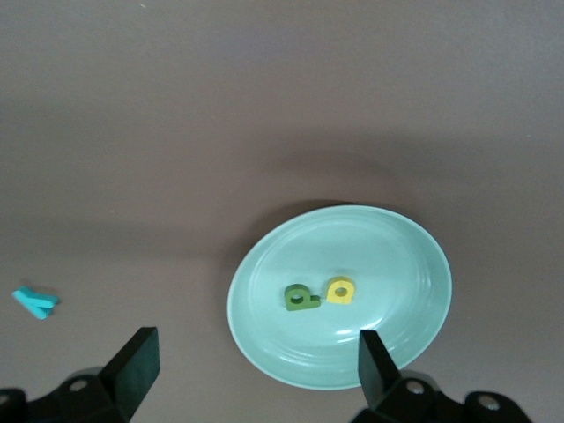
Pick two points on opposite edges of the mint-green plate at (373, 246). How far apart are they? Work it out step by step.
Real size ≈ 19.5 cm
Edges: (235, 339), (443, 254)
Apparent size = √((443 - 235)² + (339 - 254)²) = 225 px
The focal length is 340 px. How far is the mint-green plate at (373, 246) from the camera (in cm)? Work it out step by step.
Distance = focal length · real size / apparent size = 340 · 19.5 / 225 = 29.5 cm
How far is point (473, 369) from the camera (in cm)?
37.7
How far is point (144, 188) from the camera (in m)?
0.27
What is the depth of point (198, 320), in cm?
32.8
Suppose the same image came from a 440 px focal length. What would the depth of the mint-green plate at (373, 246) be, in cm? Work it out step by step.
Distance = focal length · real size / apparent size = 440 · 19.5 / 225 = 38.1 cm
